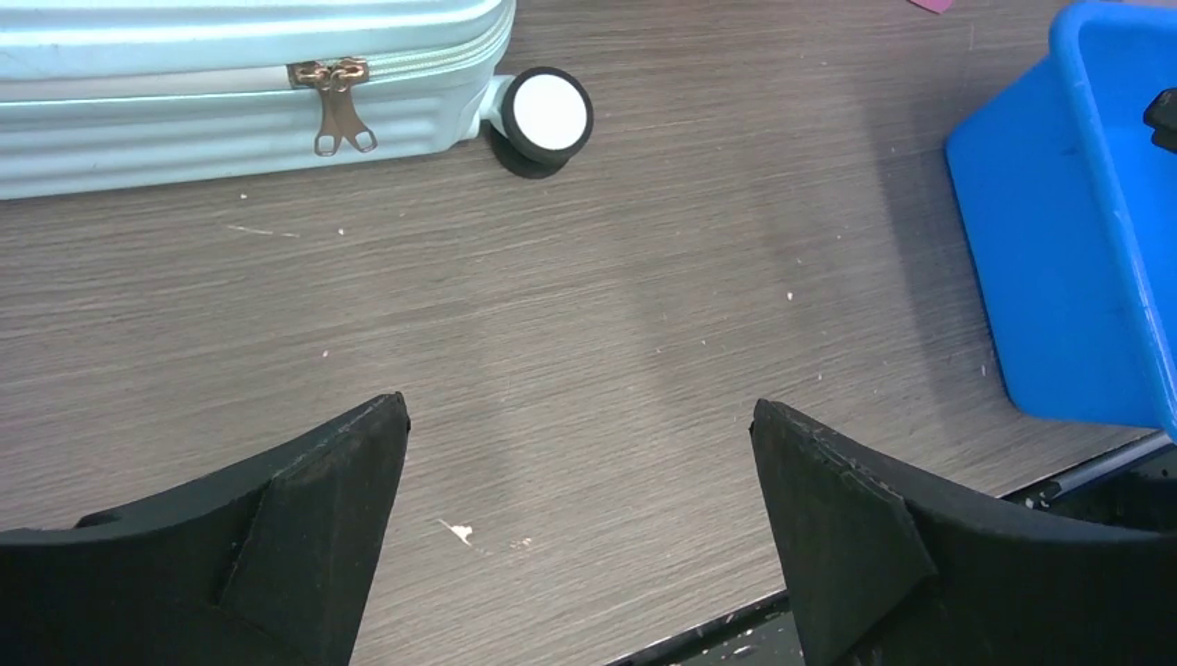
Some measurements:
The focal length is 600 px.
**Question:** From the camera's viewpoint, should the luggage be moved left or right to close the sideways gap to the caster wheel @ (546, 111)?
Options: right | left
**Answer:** right

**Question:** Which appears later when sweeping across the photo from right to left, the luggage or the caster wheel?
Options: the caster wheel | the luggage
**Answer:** the luggage

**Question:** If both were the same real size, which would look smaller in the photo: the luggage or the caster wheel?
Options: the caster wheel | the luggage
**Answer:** the caster wheel

